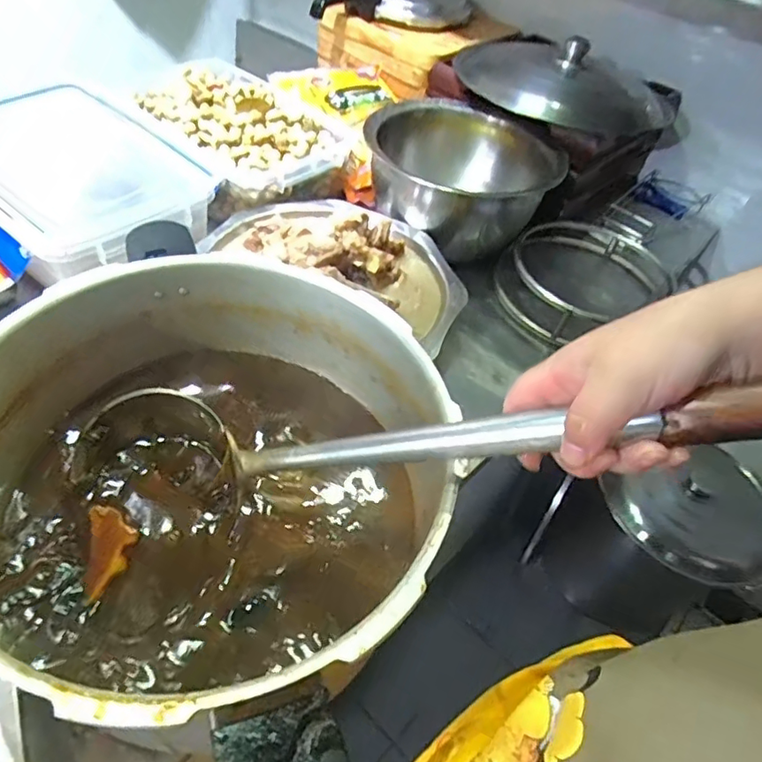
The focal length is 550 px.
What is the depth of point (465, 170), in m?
0.764
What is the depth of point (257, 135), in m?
0.819
